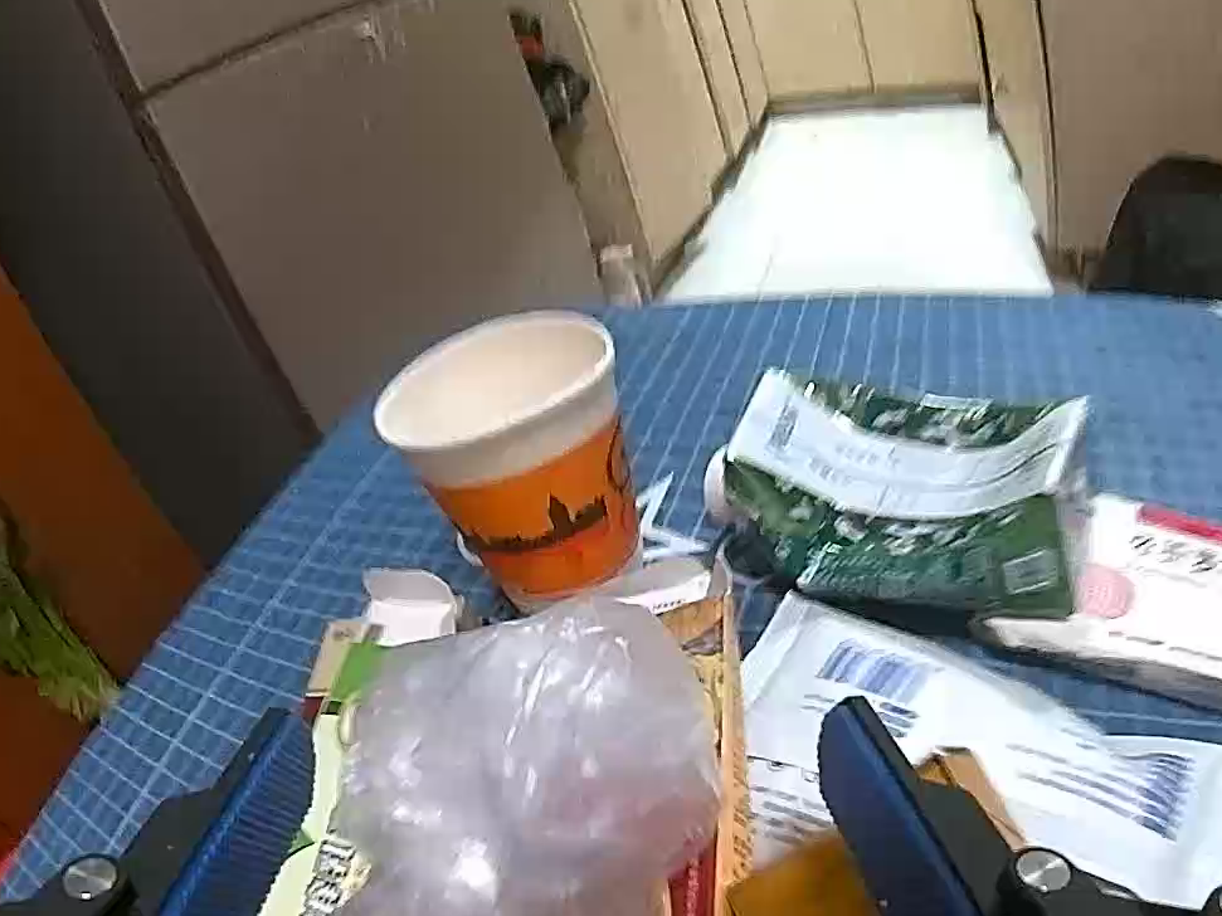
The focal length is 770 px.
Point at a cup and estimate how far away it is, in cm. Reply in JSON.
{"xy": [502, 420], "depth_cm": 21.5}
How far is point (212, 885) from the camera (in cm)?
7.9
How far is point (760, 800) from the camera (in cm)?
17.5
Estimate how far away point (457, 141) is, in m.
0.816
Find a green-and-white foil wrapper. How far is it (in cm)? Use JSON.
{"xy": [874, 493], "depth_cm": 22.2}
